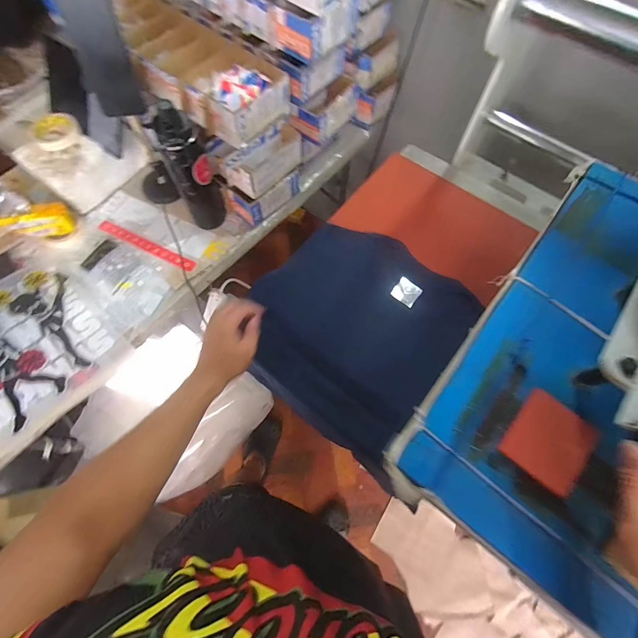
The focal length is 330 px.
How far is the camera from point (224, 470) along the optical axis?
1.249 metres

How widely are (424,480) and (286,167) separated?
673 mm

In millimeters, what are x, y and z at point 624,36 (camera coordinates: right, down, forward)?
(400, -369, 435)

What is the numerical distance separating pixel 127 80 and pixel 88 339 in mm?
496

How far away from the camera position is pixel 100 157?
0.781m

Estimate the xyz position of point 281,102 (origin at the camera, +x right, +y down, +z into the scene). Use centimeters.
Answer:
(-7.7, -44.7, 68.7)

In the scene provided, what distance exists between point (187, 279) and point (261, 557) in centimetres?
58.3

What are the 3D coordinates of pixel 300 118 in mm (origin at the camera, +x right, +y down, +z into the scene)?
(-43, -476, 790)

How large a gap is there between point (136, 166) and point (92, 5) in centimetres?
42.2

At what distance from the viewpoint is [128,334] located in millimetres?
695

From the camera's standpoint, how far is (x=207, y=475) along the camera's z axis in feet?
3.661

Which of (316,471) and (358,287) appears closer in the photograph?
(358,287)

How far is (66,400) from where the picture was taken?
0.649m

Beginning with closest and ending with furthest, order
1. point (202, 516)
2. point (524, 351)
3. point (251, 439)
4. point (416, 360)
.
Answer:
point (524, 351) < point (202, 516) < point (416, 360) < point (251, 439)

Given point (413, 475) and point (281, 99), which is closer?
point (413, 475)

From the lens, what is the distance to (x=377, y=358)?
2.118 feet

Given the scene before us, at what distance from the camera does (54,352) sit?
0.675 meters

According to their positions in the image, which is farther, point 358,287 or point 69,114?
point 69,114

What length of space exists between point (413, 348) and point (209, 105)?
24.01 inches

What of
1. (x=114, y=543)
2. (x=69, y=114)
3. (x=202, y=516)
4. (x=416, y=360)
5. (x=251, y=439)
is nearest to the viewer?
(x=114, y=543)

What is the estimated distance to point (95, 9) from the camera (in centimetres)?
48.6

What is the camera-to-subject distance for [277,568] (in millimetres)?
312

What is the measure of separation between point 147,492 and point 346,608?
243 mm
